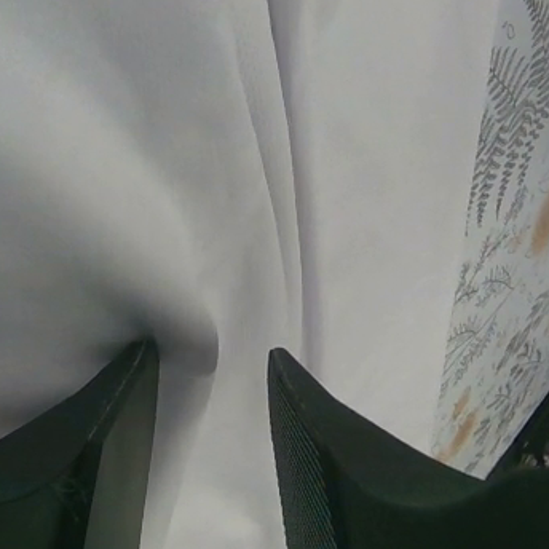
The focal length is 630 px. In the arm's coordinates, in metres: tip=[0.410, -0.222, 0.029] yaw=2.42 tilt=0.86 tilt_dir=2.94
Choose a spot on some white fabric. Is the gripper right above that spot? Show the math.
White fabric: pixel (35, 131)
Spot straight below the gripper: (181, 342)
Offset right in the picture: about -0.030 m
Offset up in the picture: about 0.057 m
Picture right, in the arm's axes = (cos(yaw), sin(yaw)) = (cos(2.42), sin(2.42)) = (-0.751, 0.661)
Picture up, in the arm's axes = (-sin(yaw), cos(yaw)) = (-0.661, -0.751)
Move = offset right * picture right + offset up * picture up = -0.030 * (-0.751, 0.661) + 0.057 * (-0.661, -0.751) = (-0.015, -0.063) m
Goal = tip + move = (0.410, -0.222) + (-0.015, -0.063) = (0.395, -0.285) m
Length of the move = sqrt((-0.015)^2 + (-0.063)^2) = 0.065 m
Lined up (within 0.02 m)? 0.065 >= 0.02, so no
